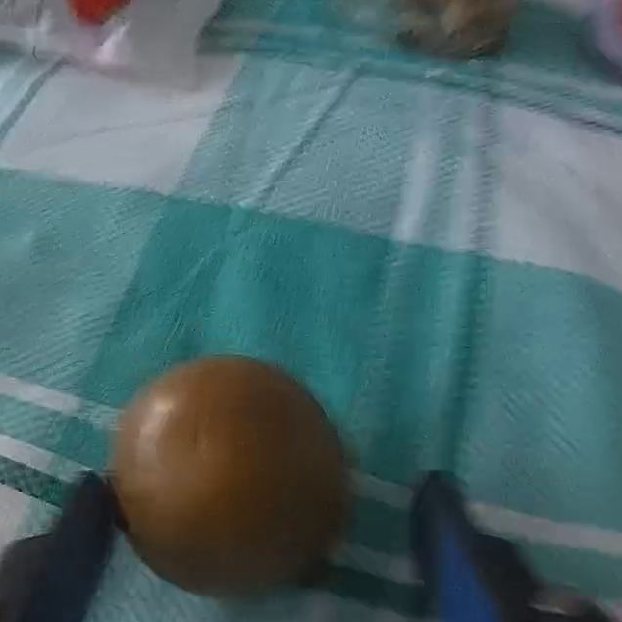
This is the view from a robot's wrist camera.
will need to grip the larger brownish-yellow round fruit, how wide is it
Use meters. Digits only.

0.040

